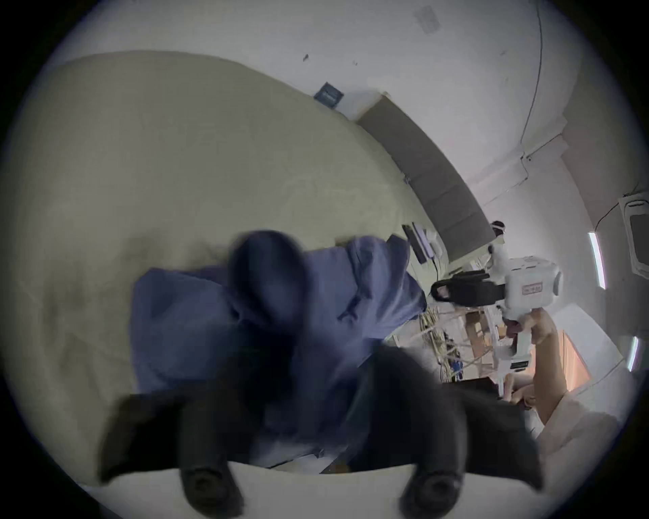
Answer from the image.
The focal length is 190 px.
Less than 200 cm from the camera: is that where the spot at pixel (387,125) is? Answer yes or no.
Yes.
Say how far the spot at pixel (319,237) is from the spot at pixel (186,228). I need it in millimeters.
About 182 mm.
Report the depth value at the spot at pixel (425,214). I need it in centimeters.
About 86.7 cm.
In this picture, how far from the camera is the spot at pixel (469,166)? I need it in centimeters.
About 255.8 cm.
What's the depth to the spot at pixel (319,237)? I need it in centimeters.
About 28.4 cm.
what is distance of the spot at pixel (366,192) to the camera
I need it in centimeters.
About 50.7 cm.
